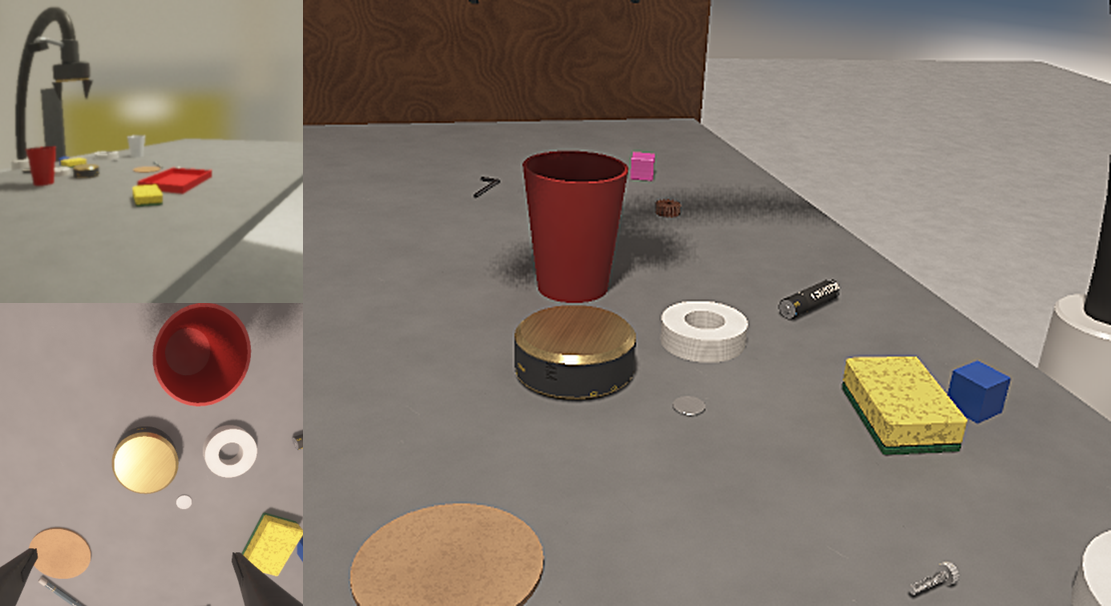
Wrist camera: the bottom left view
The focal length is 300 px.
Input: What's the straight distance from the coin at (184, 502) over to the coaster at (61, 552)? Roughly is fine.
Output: About 21 cm.
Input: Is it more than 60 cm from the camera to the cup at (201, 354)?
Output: No.
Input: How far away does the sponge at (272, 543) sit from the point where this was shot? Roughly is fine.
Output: Around 43 cm.
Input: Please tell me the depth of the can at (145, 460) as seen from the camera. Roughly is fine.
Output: I'd say 37 cm.
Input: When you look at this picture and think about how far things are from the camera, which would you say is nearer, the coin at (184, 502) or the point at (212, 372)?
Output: The point at (212, 372).
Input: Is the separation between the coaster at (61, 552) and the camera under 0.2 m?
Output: No.
